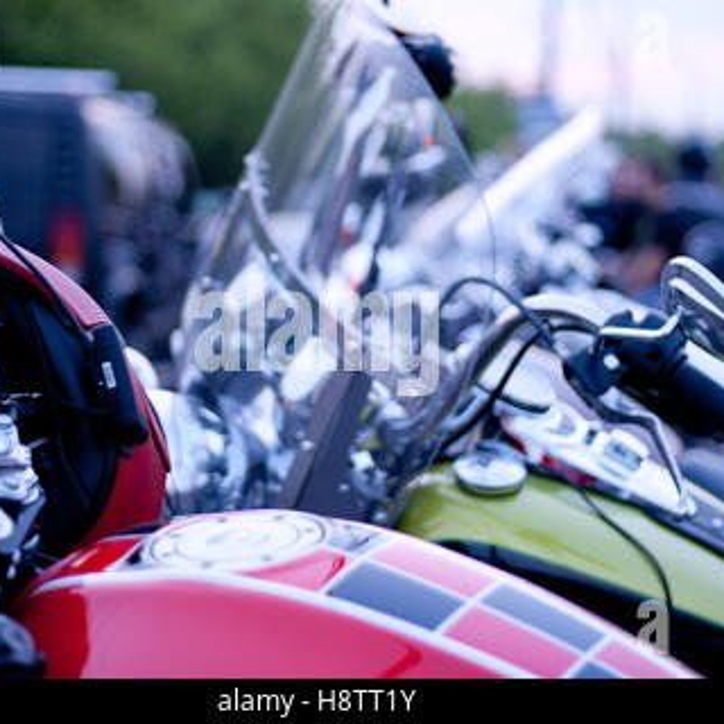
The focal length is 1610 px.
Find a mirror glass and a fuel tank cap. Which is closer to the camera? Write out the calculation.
Mirror glass: pixel (711, 313), depth ≈ 137.0 cm
Fuel tank cap: pixel (492, 469), depth ≈ 154.5 cm
Depths: 137.0 < 154.5
Closer to the camera: mirror glass
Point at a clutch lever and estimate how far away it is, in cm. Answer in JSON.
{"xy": [648, 424], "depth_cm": 149.4}
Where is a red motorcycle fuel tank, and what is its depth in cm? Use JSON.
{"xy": [308, 609], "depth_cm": 113.2}
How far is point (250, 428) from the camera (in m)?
1.581
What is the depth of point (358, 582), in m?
1.169
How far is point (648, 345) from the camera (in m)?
1.426
